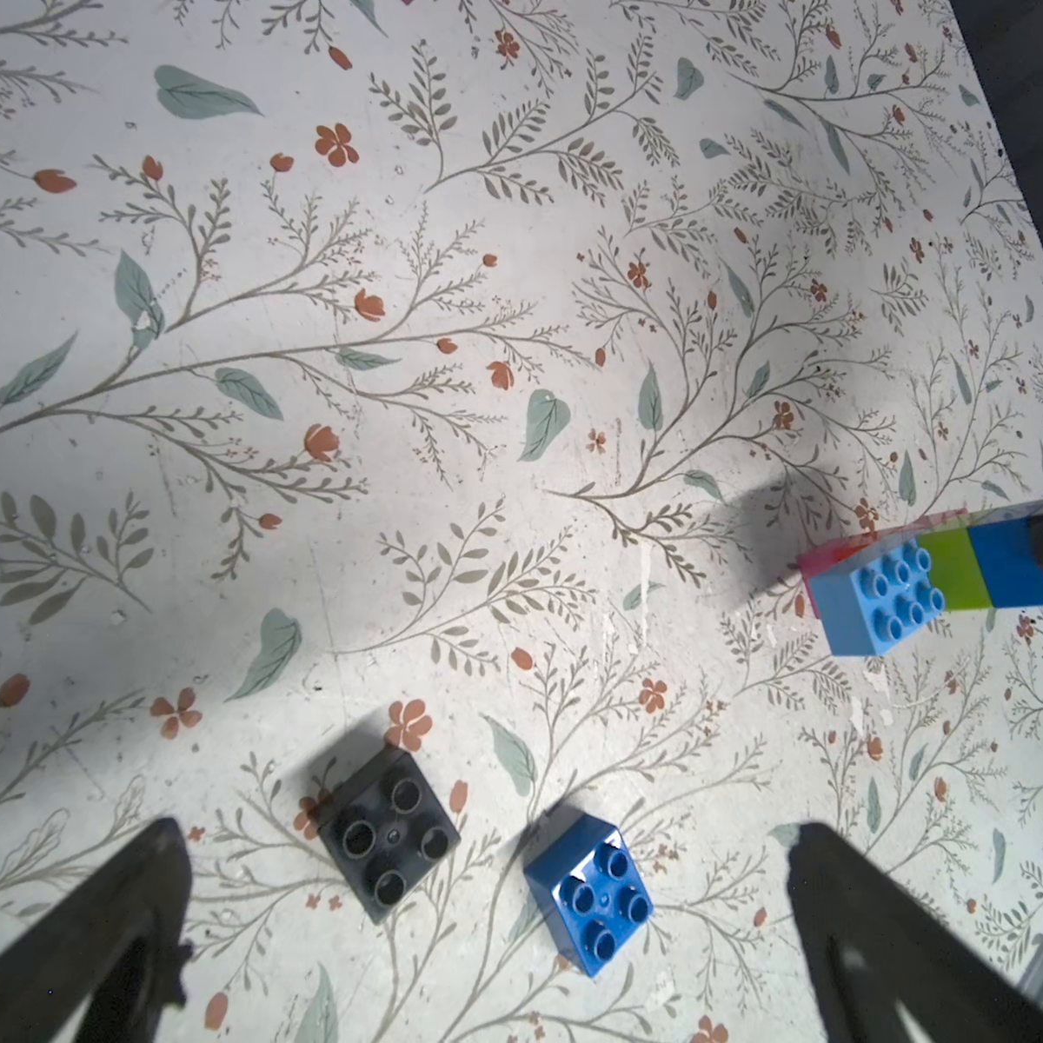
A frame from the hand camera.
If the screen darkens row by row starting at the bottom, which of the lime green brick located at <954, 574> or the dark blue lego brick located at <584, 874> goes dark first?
The dark blue lego brick.
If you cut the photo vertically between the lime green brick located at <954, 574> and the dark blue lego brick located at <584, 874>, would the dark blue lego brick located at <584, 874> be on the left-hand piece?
Yes.
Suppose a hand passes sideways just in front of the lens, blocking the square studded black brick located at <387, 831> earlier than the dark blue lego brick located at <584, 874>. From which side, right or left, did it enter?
Left.
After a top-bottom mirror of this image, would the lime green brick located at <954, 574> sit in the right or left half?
Right.
